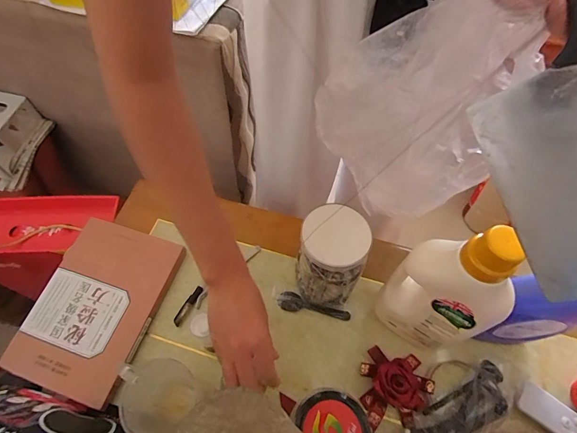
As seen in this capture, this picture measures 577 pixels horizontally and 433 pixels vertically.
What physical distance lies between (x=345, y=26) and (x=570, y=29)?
209mm

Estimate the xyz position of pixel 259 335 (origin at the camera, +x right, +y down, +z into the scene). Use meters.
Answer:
(-0.028, 0.115, 0.336)

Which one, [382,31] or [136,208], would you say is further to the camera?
[136,208]

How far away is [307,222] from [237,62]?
0.329 metres

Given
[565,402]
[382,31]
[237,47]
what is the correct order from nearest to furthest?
[382,31], [565,402], [237,47]

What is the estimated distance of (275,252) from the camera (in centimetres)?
54.9

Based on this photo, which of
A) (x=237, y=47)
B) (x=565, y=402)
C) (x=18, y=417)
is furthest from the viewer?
(x=237, y=47)

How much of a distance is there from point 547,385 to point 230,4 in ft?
2.333

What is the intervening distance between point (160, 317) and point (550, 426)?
1.694ft

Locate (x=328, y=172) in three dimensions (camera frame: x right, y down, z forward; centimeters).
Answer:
(7.2, -8.3, 65.3)

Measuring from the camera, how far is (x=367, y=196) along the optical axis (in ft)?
1.332

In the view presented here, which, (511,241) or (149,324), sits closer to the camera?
(511,241)

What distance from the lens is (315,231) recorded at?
0.421 meters

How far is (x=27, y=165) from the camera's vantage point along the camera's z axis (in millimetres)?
773

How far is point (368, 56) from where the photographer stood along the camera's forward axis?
29.6 centimetres

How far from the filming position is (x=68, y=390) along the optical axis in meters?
0.424

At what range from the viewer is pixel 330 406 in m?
0.347

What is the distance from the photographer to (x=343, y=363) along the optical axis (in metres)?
0.473

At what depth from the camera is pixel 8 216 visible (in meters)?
0.636

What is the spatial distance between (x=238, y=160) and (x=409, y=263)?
477mm

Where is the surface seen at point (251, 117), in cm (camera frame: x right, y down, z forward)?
(-7.7, -20.4, 71.0)

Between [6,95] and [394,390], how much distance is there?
984 mm
